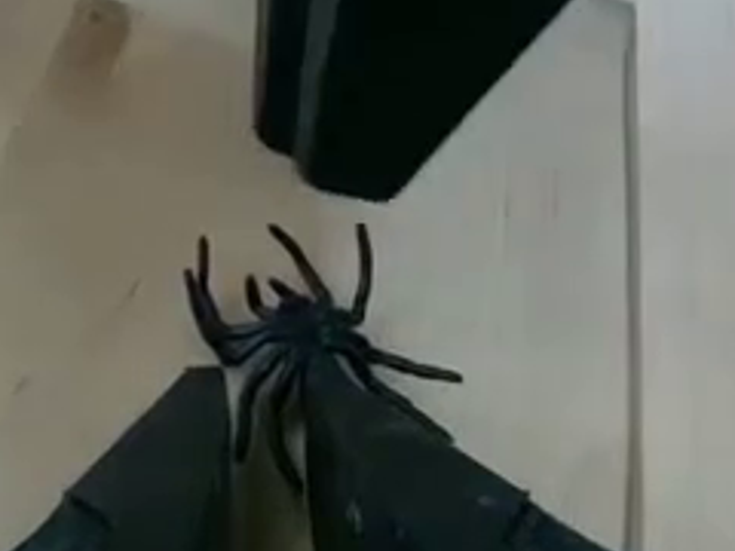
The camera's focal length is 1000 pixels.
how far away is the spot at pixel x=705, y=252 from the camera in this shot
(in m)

Maybe 0.155 metres.

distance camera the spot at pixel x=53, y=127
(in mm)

Looks like 124 millimetres.

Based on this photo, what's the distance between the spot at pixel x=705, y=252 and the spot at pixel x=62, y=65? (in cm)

Somewhere around 9.6 centimetres.

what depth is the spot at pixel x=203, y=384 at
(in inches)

Somewhere near 3.9 inches.

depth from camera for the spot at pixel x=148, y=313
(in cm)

Somewhere near 11.5 centimetres.

